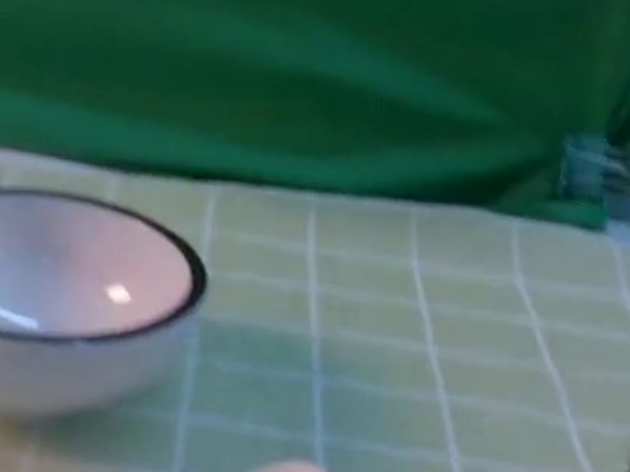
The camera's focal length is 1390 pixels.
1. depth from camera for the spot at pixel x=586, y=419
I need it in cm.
49.1 cm
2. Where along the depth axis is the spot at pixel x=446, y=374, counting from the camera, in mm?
503 mm
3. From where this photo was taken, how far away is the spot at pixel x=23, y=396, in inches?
15.7 in
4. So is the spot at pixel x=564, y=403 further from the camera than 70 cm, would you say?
no
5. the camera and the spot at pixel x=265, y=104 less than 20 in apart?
no
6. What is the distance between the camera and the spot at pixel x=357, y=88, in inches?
25.6 in
